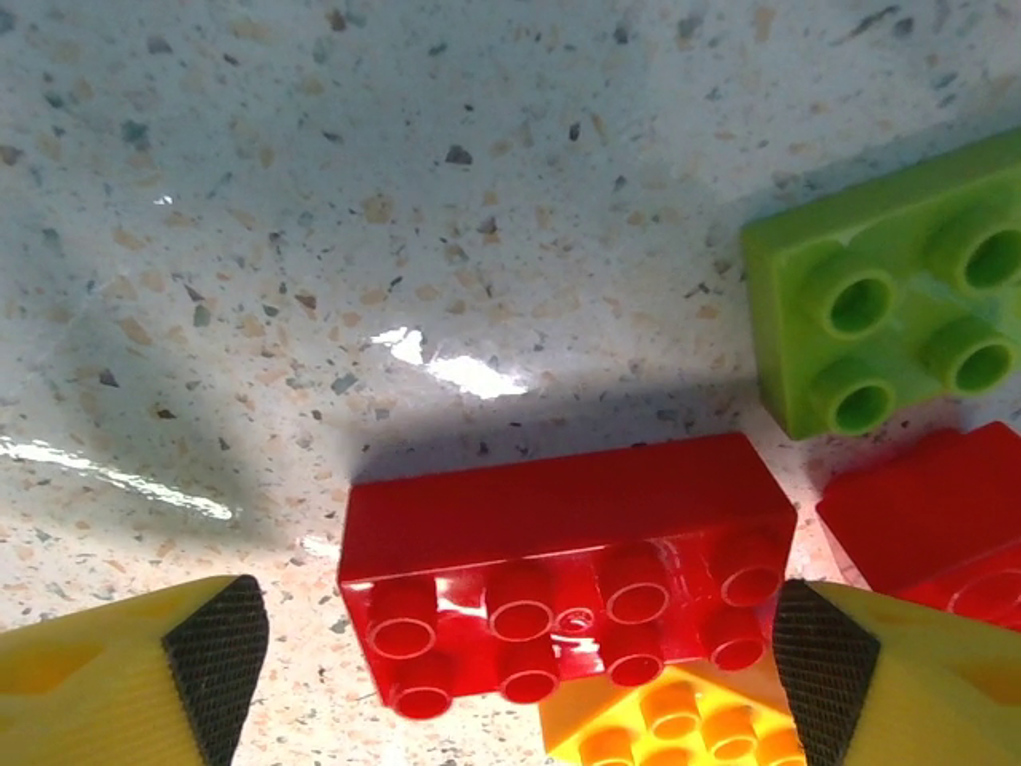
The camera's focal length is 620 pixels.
- Seen from the camera, which direction should I sweep my arm to get from the green lego @ <884, 288> over to the yellow-orange lego @ <699, 717>: right or left? Return JSON.
- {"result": "left"}
- Does a push to the left in the image carry the green lego @ <884, 288> toward or away from the red lego @ <519, 578>? Return JSON.
- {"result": "toward"}
- Ranked by vertical place in the image, with rank 1 nearest the top edge, which of the yellow-orange lego @ <699, 717> or the green lego @ <884, 288> has the higher-numbered rank? Return JSON.
- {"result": "the yellow-orange lego"}
- Swinging the camera left or right: which one points it more at the yellow-orange lego @ <699, 717>? Return JSON.
- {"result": "right"}
- Pulling a blind down over this picture from the top, which disappears first: the red lego @ <519, 578> or the yellow-orange lego @ <699, 717>? Return JSON.
- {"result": "the red lego"}
- Measuring in pixels up from the bottom edge of the photo, is the green lego @ <884, 288> at a greater height than the red lego @ <519, 578>? Return JSON.
- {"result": "yes"}
